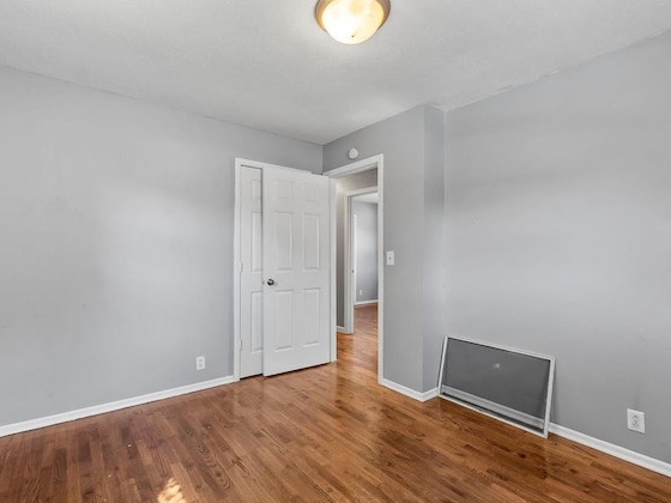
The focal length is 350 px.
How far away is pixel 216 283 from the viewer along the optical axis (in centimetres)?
334

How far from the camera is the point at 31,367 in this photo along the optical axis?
8.14ft

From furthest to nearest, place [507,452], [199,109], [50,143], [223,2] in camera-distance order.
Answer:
[199,109] > [50,143] > [507,452] > [223,2]

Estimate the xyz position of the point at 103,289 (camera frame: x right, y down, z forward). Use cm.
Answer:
(-183, 30, 275)

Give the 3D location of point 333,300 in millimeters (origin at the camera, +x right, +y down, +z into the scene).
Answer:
(-20, 567, 4041)

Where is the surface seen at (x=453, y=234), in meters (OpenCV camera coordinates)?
(1.07, -0.16, 3.14)

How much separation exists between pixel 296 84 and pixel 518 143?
5.82ft

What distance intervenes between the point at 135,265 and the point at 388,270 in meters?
2.21

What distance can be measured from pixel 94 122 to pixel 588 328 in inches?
154

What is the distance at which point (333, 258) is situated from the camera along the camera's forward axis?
4055 mm

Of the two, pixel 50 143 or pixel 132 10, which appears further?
pixel 50 143

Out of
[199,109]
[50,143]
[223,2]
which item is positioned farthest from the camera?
[199,109]

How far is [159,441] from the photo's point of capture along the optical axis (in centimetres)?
233

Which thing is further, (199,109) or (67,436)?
(199,109)

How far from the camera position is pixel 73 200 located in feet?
8.68

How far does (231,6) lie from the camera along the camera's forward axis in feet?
5.97

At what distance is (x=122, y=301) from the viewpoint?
112 inches

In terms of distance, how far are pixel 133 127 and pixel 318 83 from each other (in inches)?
62.8

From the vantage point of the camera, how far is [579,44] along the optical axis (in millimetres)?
2140

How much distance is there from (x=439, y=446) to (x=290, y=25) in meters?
2.73

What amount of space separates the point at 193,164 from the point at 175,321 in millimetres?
1436

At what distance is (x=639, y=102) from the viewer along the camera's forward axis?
211 cm
